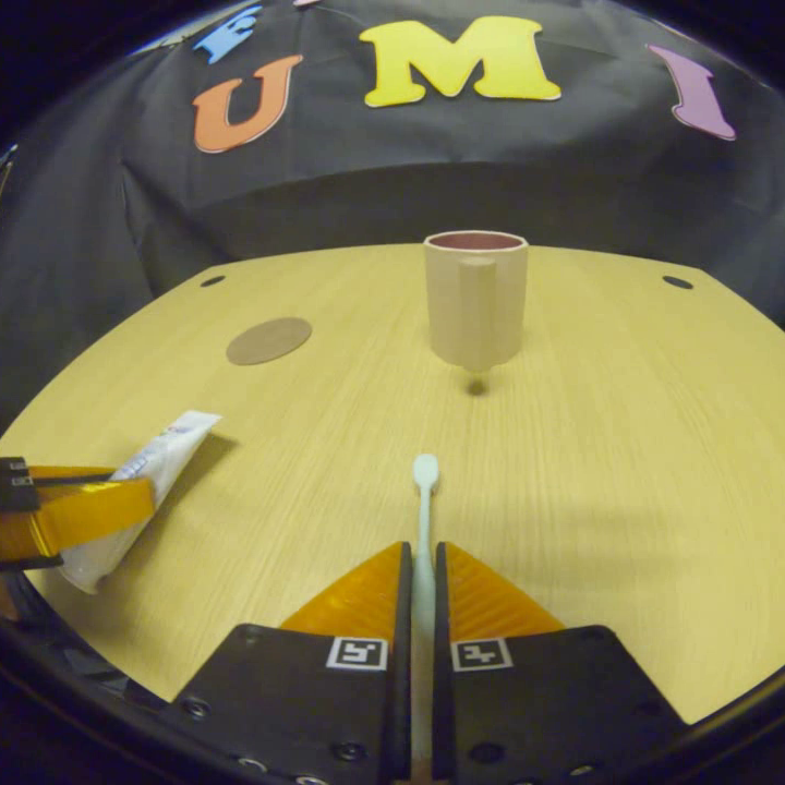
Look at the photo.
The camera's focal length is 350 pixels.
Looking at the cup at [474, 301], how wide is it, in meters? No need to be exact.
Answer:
~0.07 m
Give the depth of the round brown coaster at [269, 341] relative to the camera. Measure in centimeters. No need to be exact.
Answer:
~33 cm
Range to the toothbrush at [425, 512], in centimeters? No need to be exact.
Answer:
~16 cm
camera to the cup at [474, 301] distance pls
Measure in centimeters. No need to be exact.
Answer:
~20 cm
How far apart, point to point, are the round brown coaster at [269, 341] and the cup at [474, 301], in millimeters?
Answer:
~230 mm
